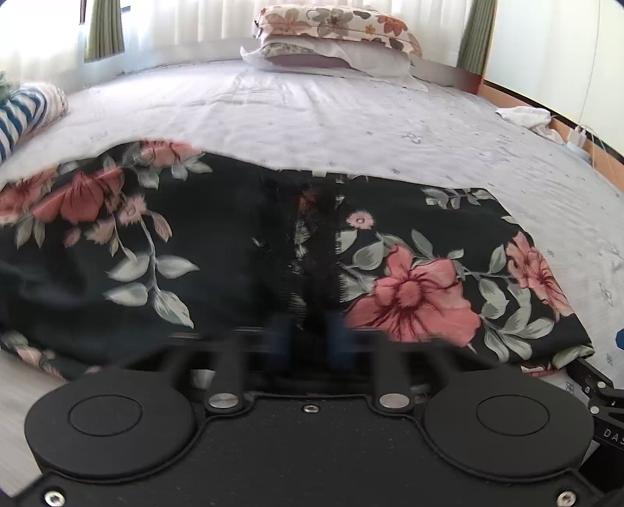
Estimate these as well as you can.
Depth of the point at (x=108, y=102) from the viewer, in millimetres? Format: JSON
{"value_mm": 640}
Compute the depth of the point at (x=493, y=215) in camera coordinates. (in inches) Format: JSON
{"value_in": 10.2}
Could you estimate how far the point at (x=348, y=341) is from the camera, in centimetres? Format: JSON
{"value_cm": 9.7}
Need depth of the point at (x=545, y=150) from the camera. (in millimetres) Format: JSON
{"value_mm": 667}
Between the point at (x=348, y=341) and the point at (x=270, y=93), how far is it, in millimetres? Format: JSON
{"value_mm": 693}
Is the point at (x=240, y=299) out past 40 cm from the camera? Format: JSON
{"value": false}
